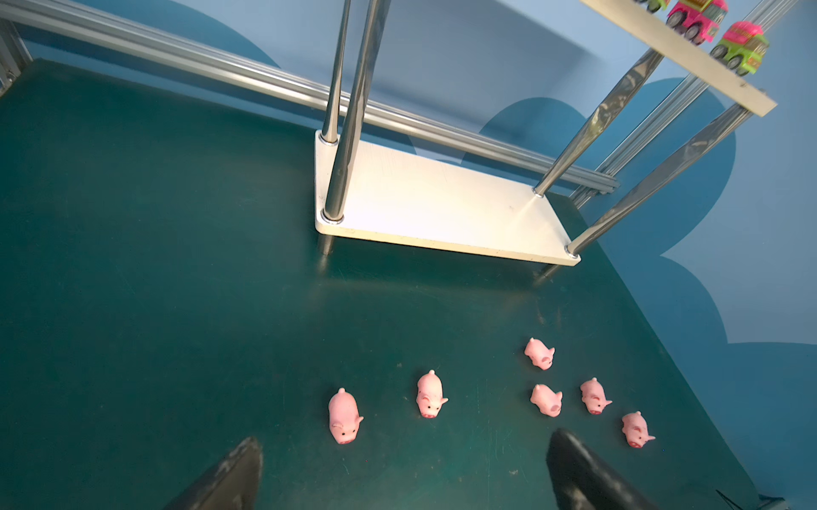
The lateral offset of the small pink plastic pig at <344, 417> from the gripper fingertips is 57 mm left.
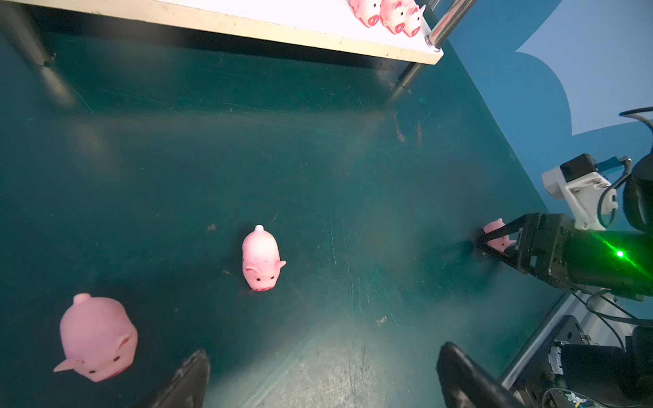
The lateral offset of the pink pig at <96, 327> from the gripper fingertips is 130 mm left.
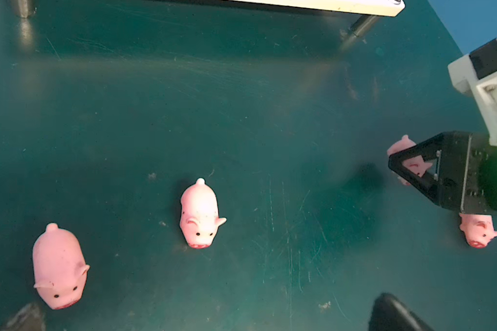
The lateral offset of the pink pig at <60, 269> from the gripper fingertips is 90 mm left.
